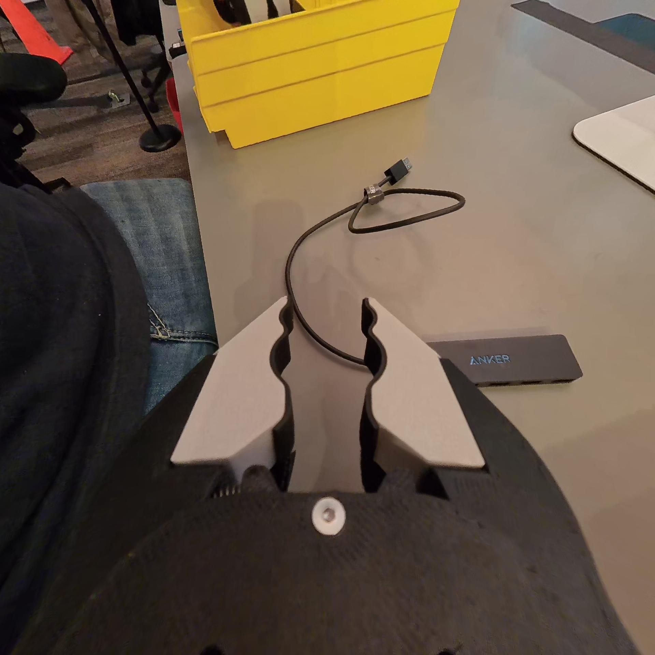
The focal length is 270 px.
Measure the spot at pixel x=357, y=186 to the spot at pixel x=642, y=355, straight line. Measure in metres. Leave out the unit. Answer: 0.268
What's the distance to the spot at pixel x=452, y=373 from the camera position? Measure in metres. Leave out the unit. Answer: 0.087
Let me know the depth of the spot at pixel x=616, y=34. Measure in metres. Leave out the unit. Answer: 0.391
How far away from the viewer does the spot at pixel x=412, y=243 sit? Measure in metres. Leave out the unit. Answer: 0.248
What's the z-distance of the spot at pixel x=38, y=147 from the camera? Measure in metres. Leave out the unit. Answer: 1.797
